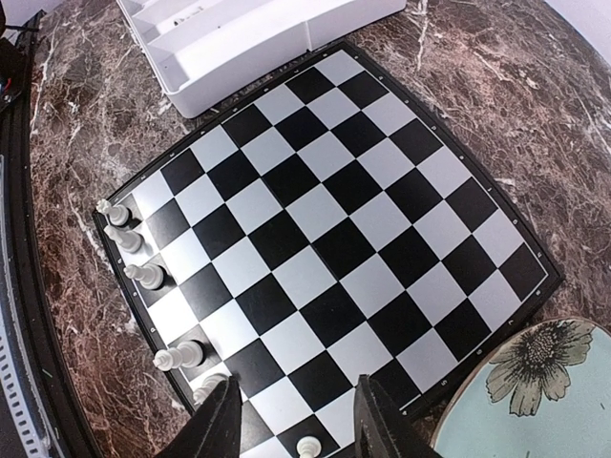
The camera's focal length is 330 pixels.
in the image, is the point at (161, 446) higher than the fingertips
No.
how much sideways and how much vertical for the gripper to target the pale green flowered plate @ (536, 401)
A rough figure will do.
Shift it 7 inches right and 4 inches down.
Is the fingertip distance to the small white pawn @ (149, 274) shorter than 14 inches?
yes
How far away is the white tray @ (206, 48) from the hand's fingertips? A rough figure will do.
My estimate: 13 inches.
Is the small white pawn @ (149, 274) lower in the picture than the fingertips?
No.
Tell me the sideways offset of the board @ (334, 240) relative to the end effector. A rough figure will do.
1 inch right, more or less.
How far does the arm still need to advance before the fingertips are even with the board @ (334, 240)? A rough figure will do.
Approx. 5 inches.
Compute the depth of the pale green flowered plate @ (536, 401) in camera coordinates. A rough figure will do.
Roughly 7 inches.
